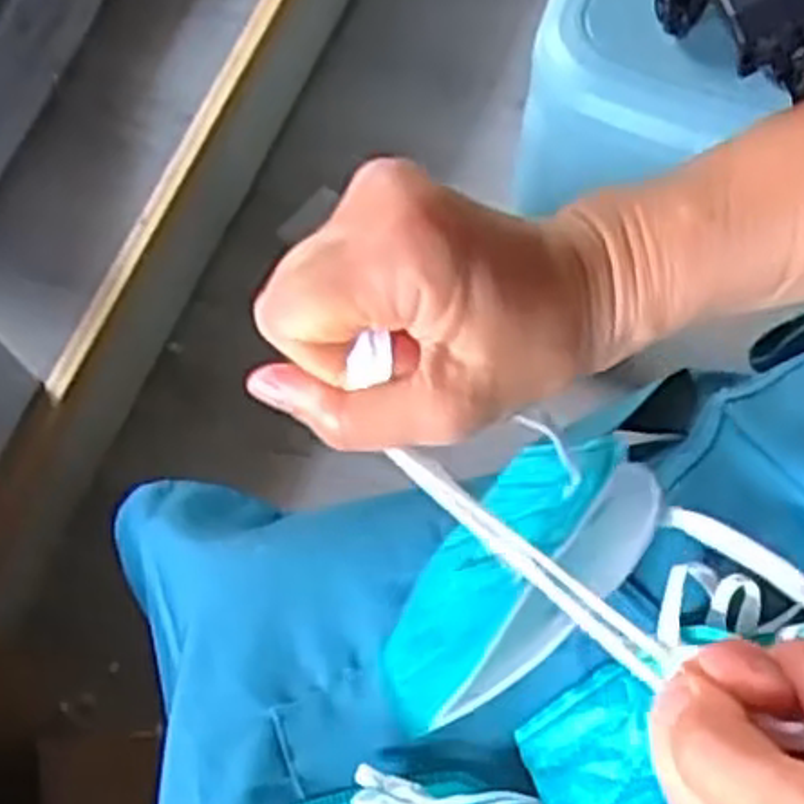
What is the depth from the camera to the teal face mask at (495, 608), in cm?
39.6
